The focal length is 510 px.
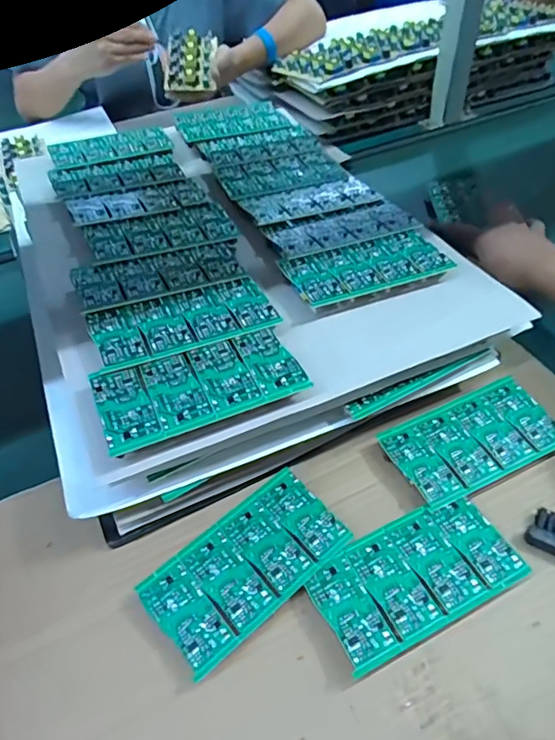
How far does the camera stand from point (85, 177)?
0.551 meters

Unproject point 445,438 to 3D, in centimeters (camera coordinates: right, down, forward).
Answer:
(13.5, 5.5, 41.1)

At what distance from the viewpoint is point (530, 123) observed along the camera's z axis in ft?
2.677

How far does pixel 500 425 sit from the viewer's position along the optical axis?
0.416 m

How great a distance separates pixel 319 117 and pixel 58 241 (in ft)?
1.567

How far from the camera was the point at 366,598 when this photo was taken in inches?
13.11

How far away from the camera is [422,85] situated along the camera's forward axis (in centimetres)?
80.6

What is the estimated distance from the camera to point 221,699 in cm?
31.6

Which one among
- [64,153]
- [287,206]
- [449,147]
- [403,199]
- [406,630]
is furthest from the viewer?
[449,147]

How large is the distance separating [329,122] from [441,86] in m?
0.181

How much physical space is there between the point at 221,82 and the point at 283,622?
725mm

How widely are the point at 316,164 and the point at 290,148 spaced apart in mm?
45

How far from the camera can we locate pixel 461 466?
394mm

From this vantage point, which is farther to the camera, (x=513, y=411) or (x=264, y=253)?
(x=264, y=253)

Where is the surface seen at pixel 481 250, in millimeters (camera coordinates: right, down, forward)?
(216, -126, 540)

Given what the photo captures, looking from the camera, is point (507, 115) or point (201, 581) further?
point (507, 115)

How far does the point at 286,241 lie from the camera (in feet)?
1.513

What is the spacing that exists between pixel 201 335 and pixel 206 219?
0.170 meters

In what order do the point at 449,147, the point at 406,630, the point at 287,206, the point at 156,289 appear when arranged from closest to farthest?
the point at 406,630
the point at 156,289
the point at 287,206
the point at 449,147

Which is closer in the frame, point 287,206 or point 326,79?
point 287,206

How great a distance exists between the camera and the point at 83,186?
53.7cm

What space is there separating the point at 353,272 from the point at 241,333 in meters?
0.115

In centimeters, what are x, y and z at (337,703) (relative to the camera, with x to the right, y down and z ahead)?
(3.7, 20.5, 31.4)
